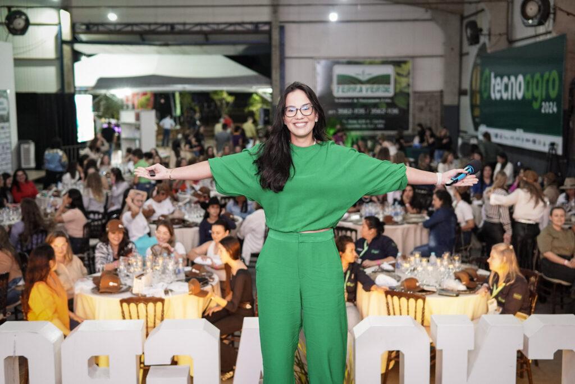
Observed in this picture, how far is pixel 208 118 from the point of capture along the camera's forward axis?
3166 cm

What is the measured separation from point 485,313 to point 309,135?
330 cm

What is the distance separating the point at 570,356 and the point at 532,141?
10.2 meters

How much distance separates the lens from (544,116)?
1187cm

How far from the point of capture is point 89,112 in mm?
21172

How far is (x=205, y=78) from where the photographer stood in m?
18.9

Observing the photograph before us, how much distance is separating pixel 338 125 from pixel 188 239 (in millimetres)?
11462

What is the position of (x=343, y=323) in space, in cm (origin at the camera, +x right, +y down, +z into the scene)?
(21, 48, 265)

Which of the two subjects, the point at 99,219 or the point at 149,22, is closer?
the point at 99,219

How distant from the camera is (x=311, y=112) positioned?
2.53 meters

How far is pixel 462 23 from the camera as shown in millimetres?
18641

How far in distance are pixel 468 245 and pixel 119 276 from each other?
3.92 m

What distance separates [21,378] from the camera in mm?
5176

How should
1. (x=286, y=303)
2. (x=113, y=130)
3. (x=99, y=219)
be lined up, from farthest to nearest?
(x=113, y=130) → (x=99, y=219) → (x=286, y=303)

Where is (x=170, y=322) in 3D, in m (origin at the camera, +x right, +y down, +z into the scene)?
(-0.49, 0.54, 2.98)

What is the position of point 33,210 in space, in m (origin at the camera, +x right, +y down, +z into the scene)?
(-2.55, 0.19, 7.20)

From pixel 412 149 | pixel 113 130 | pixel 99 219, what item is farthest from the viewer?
pixel 113 130

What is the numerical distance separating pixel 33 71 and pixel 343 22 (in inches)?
331

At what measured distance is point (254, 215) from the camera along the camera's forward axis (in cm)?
760

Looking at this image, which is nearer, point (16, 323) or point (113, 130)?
point (16, 323)

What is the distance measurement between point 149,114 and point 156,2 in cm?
369

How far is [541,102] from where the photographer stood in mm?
11961

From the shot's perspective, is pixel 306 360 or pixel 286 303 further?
pixel 306 360
